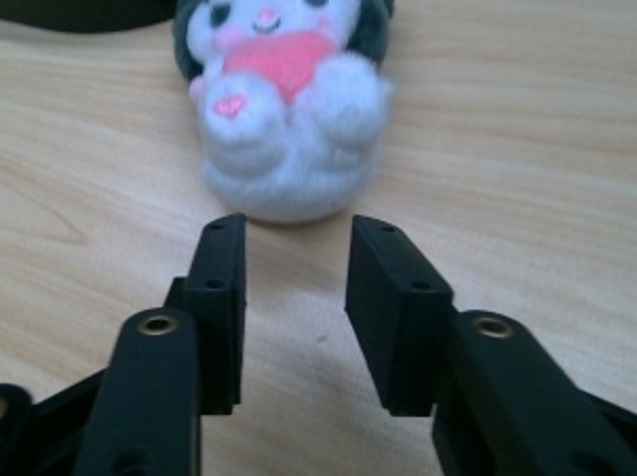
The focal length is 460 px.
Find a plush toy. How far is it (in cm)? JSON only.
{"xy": [279, 43], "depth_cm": 13.1}
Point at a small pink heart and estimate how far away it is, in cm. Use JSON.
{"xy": [228, 106], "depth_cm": 11.3}
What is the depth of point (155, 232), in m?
0.15
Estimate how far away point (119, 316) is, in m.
0.14
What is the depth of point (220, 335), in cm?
7.5
